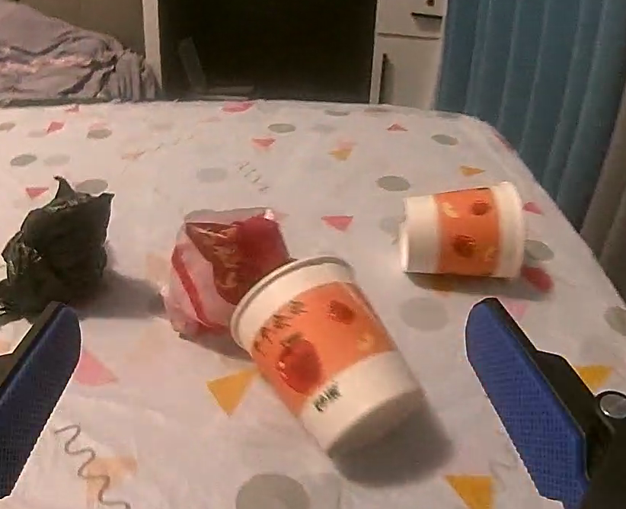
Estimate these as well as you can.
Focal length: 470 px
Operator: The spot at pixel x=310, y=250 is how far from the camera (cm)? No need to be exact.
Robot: Roughly 36 cm from the viewpoint.
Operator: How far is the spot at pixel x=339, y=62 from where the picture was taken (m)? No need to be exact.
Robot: Its depth is about 1.49 m.
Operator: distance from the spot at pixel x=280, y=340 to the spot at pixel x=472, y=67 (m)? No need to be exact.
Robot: I'd say 1.09 m.
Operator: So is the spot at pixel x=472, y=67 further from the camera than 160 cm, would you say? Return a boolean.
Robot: False
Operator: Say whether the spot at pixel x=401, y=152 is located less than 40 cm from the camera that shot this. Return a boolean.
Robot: False
